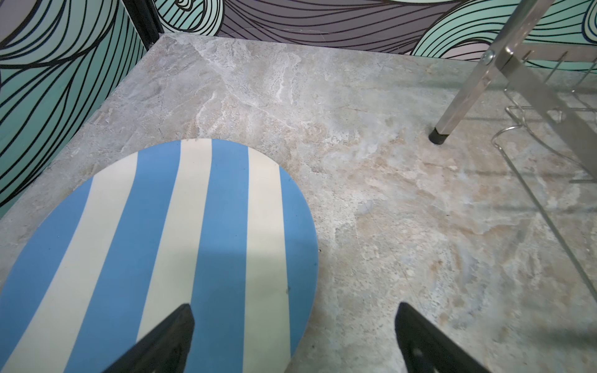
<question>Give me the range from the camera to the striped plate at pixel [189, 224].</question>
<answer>Depth: 166 mm.</answer>
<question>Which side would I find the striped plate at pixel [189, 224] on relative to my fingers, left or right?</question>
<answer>That's left.</answer>
